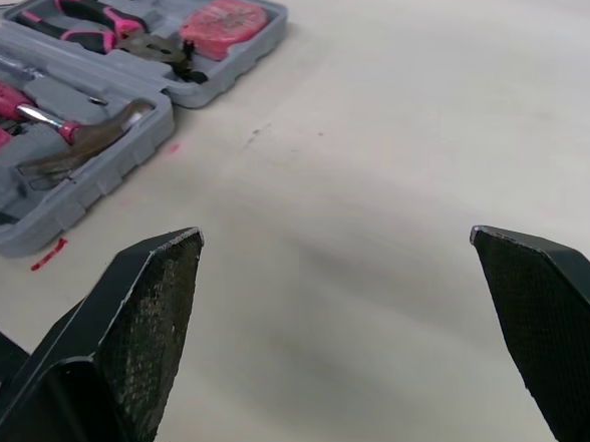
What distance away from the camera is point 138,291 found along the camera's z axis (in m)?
0.07

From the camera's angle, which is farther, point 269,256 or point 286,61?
point 286,61

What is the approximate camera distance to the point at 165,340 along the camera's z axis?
7.4 cm

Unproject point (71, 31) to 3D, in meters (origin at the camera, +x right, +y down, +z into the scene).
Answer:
(-0.161, -0.137, 0.281)

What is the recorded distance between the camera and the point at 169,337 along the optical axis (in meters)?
0.08

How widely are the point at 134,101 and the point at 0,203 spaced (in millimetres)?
88

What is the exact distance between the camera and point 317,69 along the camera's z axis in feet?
0.89

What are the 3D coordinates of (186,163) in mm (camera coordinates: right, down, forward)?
(-62, -33, 223)

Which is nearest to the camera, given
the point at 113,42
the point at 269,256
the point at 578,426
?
the point at 578,426

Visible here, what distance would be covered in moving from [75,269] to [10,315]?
0.102ft

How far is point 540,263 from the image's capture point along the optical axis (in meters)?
0.07

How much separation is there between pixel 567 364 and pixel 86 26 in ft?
1.14

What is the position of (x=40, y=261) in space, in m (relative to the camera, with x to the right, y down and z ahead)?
(-0.120, 0.019, 0.186)

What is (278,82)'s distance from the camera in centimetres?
26.4

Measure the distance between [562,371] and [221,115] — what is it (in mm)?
223

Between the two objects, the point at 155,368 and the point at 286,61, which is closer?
the point at 155,368

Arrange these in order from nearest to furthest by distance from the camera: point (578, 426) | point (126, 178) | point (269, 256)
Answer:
point (578, 426) → point (269, 256) → point (126, 178)

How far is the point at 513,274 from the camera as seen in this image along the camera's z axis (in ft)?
0.27

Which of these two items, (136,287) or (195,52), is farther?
(195,52)

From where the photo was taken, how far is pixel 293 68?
273mm

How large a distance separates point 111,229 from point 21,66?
15.8 cm

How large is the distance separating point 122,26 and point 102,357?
0.29m

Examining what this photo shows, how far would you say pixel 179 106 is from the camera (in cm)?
25.2
